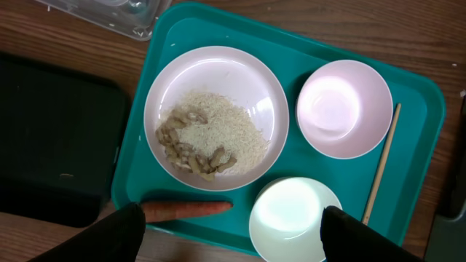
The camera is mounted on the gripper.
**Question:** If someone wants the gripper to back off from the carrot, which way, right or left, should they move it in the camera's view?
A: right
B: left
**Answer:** A

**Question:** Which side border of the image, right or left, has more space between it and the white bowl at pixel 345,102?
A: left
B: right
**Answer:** A

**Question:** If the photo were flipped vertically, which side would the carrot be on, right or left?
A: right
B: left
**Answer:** B

